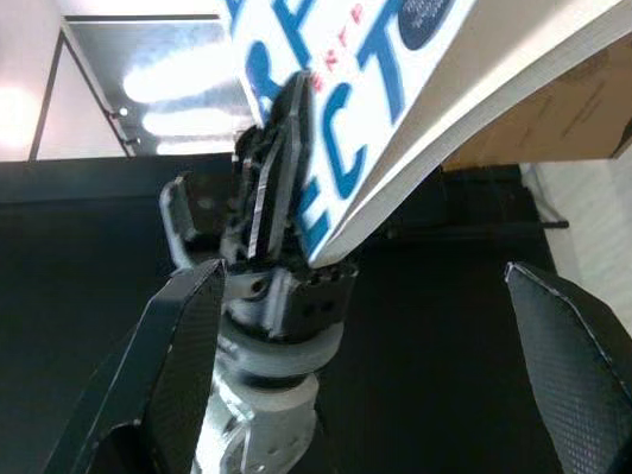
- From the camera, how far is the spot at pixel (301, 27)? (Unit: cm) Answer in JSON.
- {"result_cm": 17.7}
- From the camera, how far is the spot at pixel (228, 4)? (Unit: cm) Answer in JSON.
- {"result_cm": 23.7}
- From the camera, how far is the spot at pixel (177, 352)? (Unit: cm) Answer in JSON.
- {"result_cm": 7.6}
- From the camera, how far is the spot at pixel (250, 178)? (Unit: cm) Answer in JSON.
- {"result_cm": 18.5}
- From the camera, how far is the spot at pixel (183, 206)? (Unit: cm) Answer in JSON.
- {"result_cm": 24.8}
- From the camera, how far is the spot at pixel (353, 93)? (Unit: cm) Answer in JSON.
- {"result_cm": 14.8}
